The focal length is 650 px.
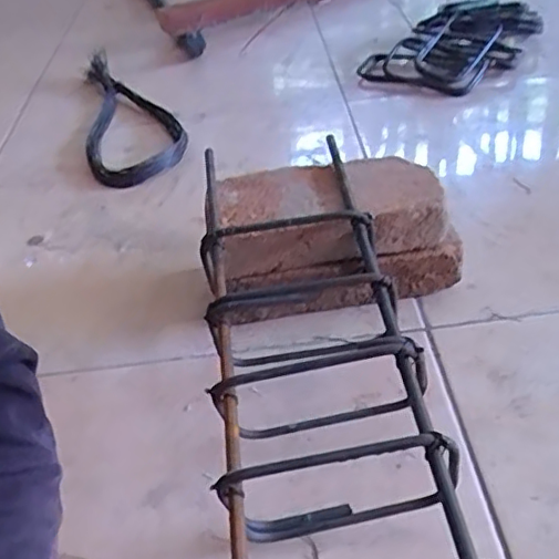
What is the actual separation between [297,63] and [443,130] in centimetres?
29.9

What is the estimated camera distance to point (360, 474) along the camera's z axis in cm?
46.3

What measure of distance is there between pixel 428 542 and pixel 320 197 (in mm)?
295

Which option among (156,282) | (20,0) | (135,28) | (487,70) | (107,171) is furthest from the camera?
(20,0)

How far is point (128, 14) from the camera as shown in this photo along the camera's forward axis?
1288 millimetres

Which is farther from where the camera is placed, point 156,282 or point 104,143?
point 104,143

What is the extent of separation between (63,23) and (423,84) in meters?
0.926

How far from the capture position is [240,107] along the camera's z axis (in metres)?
0.942

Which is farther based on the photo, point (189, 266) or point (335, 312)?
point (189, 266)

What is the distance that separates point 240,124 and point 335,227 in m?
0.416

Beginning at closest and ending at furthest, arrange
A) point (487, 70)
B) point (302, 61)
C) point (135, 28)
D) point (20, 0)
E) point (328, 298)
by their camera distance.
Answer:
point (328, 298)
point (487, 70)
point (302, 61)
point (135, 28)
point (20, 0)

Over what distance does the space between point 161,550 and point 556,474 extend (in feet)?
0.920

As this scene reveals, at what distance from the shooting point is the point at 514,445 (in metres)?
0.475

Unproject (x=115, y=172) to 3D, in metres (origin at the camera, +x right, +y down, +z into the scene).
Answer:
(-0.199, -0.130, 0.808)

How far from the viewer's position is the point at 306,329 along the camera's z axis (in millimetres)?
593

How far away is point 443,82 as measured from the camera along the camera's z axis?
35.72 inches

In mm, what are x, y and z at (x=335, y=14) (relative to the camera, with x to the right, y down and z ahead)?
(96, -447, 1127)

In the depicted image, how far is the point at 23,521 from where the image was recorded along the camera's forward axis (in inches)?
11.57

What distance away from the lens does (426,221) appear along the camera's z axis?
561 mm

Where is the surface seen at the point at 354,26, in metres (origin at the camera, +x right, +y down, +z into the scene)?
(0.125, -0.420, 1.103)

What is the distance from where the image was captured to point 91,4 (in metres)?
1.417

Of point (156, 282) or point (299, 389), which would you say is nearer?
point (299, 389)

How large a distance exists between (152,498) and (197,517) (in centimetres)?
3.8
